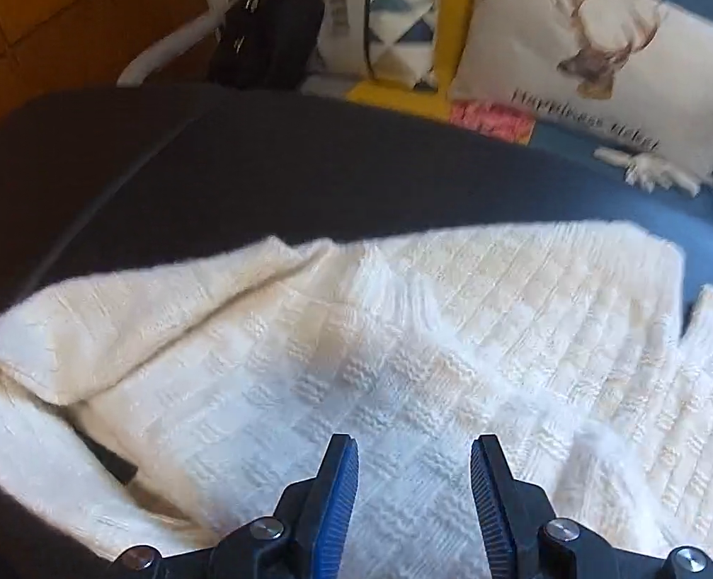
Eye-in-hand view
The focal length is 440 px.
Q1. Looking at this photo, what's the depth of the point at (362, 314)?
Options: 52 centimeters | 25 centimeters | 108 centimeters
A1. 25 centimeters

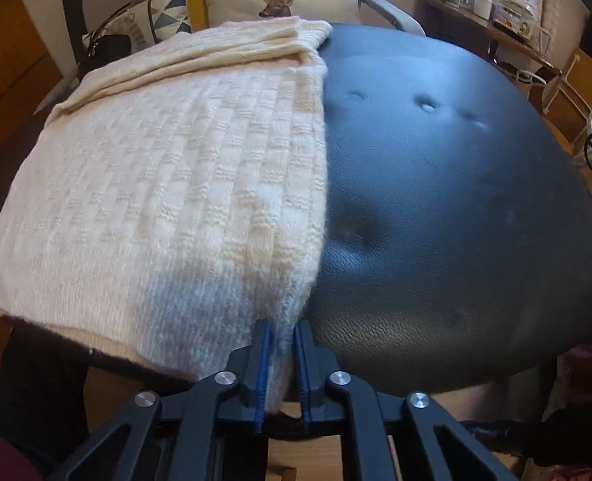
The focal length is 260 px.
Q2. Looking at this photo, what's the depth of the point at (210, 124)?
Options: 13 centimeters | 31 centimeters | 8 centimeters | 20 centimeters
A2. 20 centimeters

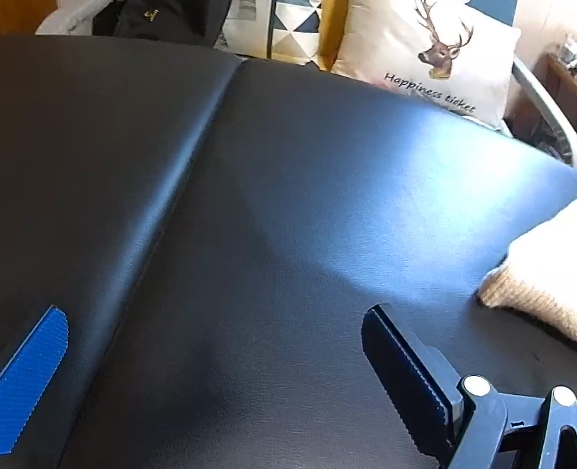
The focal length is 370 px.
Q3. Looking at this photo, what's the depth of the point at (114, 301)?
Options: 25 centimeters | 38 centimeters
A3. 25 centimeters

